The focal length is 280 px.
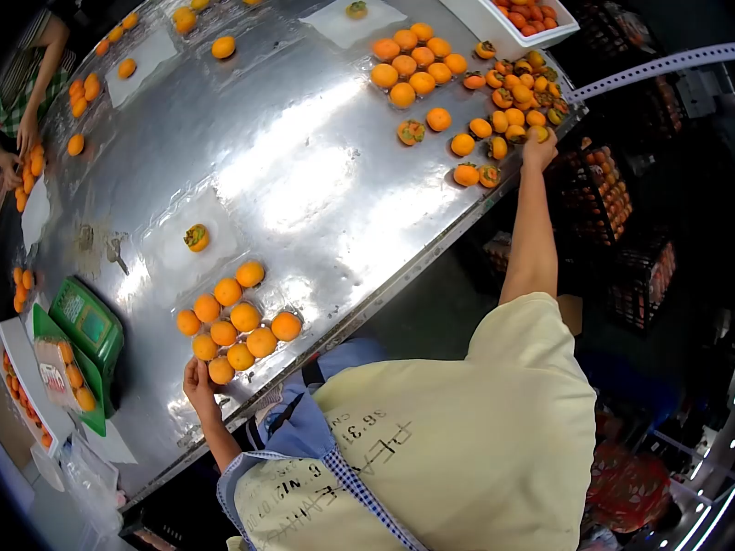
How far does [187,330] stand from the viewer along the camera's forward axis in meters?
0.426

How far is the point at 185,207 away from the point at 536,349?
0.566m

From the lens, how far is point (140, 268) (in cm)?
43.2

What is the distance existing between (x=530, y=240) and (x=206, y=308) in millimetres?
533

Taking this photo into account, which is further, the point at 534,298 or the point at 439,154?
the point at 439,154

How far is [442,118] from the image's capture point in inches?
18.06

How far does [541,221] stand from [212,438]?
0.640 meters

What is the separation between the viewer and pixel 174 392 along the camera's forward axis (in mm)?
469

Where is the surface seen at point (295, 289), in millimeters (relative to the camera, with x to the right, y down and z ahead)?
(-127, 25, 492)

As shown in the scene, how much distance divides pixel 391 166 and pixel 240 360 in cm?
44.2

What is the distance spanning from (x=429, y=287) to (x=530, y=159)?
3.243 feet

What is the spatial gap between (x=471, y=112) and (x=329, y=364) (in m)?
0.563

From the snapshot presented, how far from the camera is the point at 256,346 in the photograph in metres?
0.442

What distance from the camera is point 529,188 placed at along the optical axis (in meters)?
0.399

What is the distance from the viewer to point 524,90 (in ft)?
1.453

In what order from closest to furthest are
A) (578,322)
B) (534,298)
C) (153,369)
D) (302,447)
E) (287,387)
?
(302,447), (534,298), (287,387), (153,369), (578,322)

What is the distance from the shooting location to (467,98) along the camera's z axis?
491mm

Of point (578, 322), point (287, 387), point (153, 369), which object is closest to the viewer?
point (287, 387)

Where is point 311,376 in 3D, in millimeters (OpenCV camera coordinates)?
(-88, 156, 414)

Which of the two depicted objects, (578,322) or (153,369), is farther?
(578,322)

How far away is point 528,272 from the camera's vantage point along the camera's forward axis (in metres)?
0.333

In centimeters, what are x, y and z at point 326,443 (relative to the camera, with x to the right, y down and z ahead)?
(-3.8, 14.9, 21.8)

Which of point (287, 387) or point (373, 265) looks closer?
point (287, 387)
